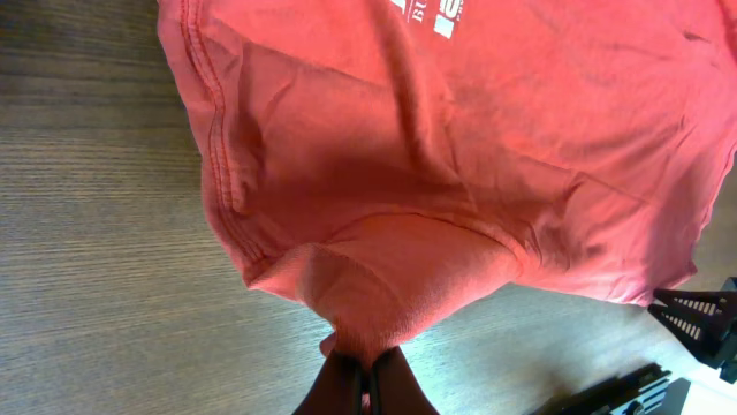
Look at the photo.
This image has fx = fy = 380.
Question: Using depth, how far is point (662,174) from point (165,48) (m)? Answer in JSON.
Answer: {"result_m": 0.492}

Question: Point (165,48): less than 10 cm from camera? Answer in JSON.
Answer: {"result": false}

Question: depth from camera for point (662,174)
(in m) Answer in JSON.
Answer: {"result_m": 0.417}

